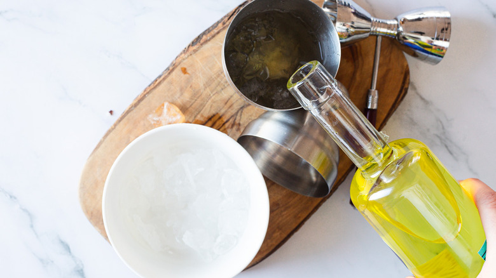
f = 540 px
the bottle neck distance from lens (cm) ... 33.8
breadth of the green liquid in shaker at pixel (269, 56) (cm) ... 7.7
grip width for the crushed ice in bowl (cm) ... 10.2
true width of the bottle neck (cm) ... 2.4
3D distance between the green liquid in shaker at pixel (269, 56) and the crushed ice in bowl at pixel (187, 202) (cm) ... 13.5
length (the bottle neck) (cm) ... 8.1
